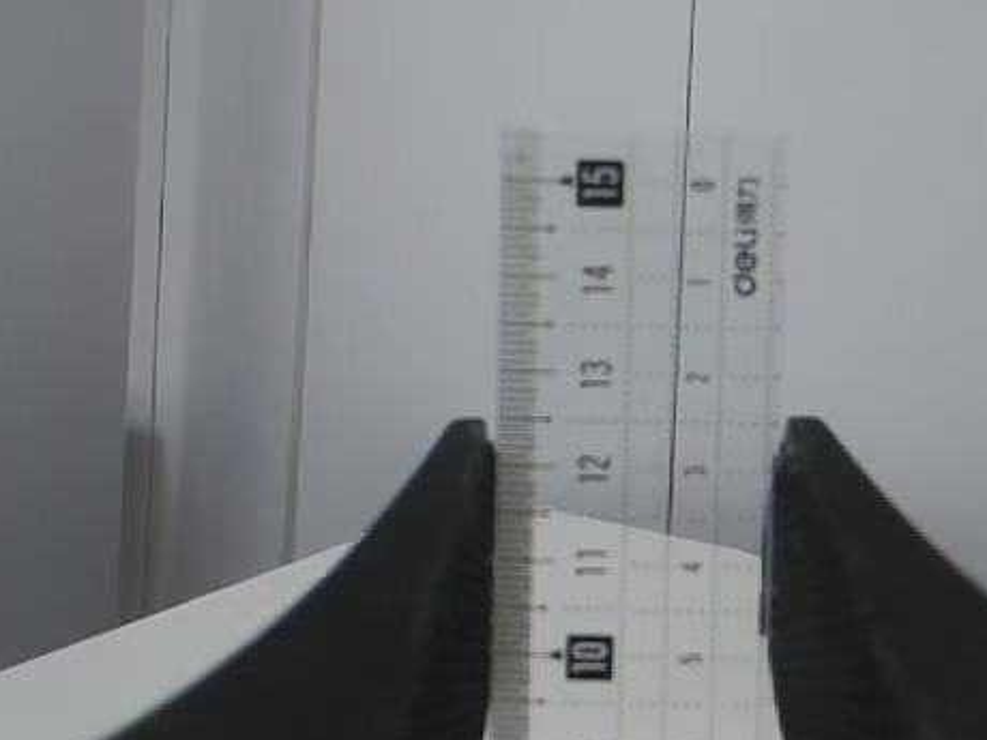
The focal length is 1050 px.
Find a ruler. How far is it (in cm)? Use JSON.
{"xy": [642, 241], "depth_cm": 10.3}
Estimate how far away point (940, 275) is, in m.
0.885
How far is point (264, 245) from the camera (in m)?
1.242
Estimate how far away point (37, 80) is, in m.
1.187
